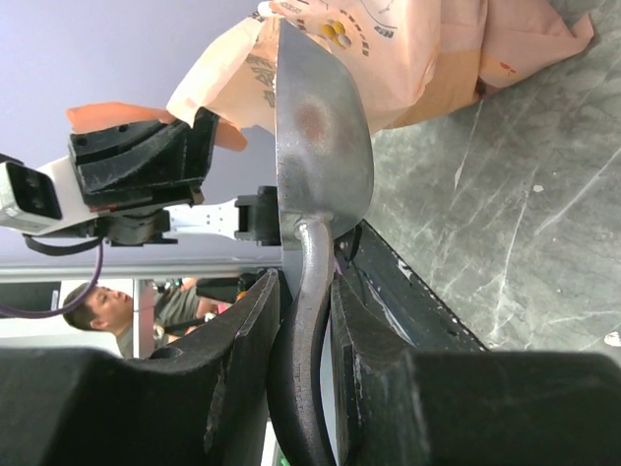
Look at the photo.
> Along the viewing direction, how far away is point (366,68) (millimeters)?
Estimated at 226 mm.
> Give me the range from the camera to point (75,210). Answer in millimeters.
Roughly 315 mm.
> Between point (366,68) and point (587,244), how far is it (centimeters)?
approx 17.3 cm
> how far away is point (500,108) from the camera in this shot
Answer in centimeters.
Estimated at 30.2 cm.
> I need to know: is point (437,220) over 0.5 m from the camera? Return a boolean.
false
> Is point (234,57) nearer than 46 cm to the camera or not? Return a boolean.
true
